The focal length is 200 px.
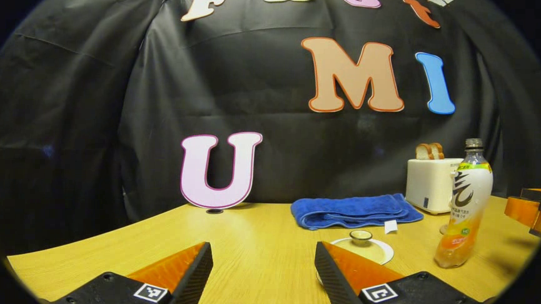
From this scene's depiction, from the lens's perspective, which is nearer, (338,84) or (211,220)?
(211,220)

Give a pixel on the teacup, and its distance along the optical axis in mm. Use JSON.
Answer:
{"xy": [362, 239], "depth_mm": 193}

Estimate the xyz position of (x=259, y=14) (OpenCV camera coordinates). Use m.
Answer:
(-0.045, -0.714, 0.714)

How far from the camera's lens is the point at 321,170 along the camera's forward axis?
0.72 meters

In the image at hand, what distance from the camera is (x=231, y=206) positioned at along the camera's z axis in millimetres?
634

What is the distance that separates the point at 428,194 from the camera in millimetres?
440

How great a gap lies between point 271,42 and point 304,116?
373mm

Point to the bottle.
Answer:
(464, 203)

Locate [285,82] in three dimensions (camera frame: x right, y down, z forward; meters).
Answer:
(0.057, -0.292, 0.703)

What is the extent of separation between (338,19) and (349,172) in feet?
2.45

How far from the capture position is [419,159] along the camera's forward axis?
1.852 feet

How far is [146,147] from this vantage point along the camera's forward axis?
0.78 m

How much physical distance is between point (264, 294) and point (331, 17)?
3.376 feet

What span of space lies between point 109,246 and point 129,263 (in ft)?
0.30

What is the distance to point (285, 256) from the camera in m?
0.30

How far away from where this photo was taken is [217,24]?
29.68 inches

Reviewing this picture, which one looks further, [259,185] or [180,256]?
[259,185]

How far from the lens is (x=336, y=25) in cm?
65.7

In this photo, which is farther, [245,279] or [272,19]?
[272,19]
